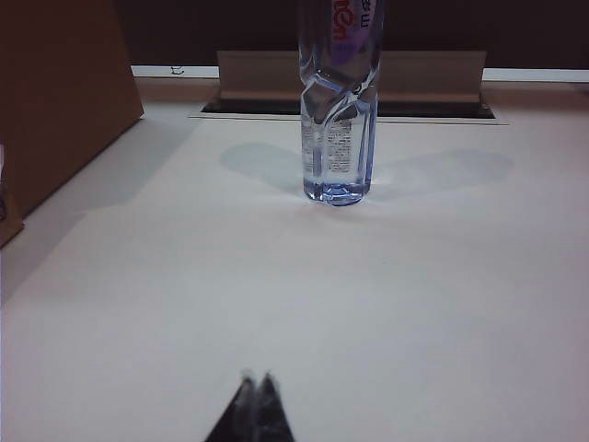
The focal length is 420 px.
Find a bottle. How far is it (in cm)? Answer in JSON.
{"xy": [339, 120], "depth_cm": 32.1}
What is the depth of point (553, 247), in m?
0.314
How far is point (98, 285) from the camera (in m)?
0.295
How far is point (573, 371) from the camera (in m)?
0.229
